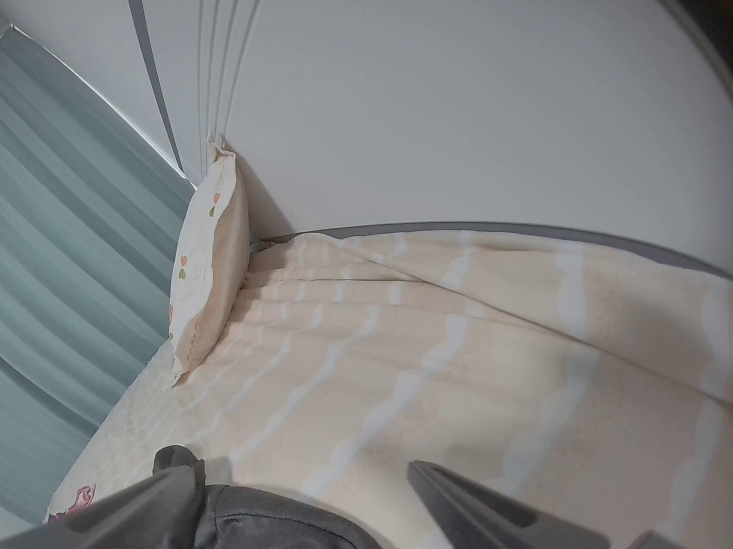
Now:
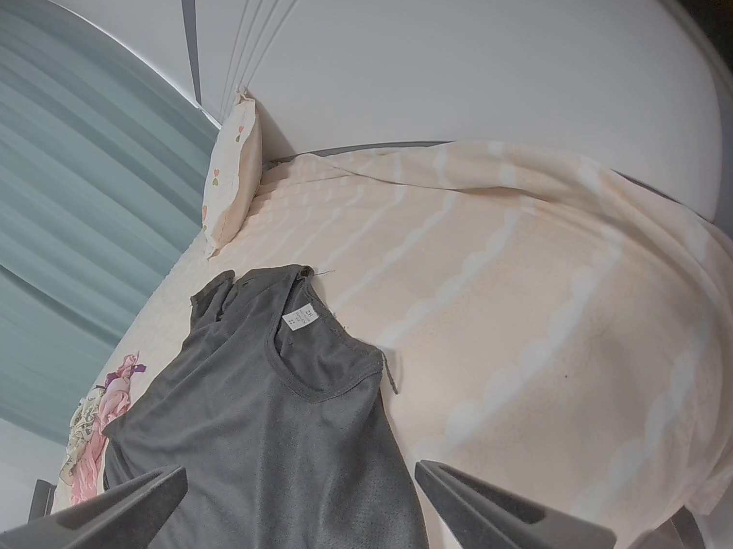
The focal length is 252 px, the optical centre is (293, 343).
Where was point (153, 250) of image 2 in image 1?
[134, 335]
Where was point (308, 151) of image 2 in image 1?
[311, 230]
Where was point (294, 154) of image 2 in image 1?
[293, 233]
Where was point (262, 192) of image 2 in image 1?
[251, 285]
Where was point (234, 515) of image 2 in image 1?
out of view
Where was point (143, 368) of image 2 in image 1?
hidden
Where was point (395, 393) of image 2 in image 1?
out of view
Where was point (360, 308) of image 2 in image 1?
out of view
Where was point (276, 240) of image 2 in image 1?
[269, 402]
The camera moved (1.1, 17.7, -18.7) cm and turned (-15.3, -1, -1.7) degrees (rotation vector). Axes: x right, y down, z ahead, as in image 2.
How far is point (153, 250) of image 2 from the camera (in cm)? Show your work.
Same point in image 1: (134, 335)
Lens distortion: too large to triangulate
Depth ≈ 145.8 cm
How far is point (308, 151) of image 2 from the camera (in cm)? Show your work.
Same point in image 1: (311, 230)
Lens distortion: too large to triangulate
Depth ≈ 50.8 cm
